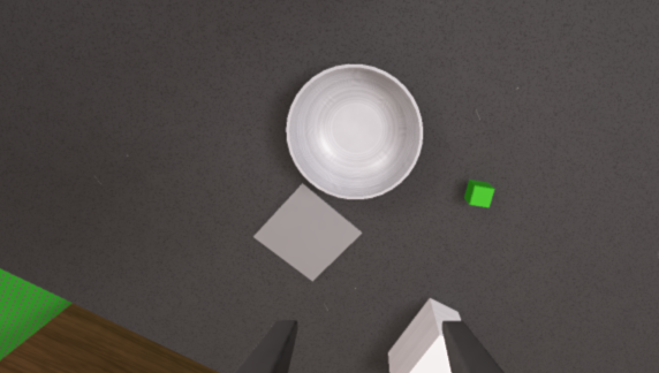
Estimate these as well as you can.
Input: Is the point at <651, 141> further back in the scene than the point at <0, 230>? (Y/N)
Output: N
Input: Is the point at <466, 305> further back in the scene than the bowl seen at <354, 131>? (Y/N)
Output: Y
Input: Is the tile seen at <308, 233> further back in the scene than the point at <498, 70>? (Y/N)
Output: Y
Input: Is the point at <403, 291> further back in the scene than the point at <466, 96>? (Y/N)
Output: Y
Input: Is the block seen at <421, 356> further back in the scene than the point at <578, 104>? (Y/N)
Output: Y
Input: Along the viewing direction, how far away is the cube seen at <479, 193>? Round it.
Output: 15 inches
Input: Estimate the real-world distance between the block seen at <421, 356> and the bowl seen at <354, 131>. Round it.
Output: 12 inches
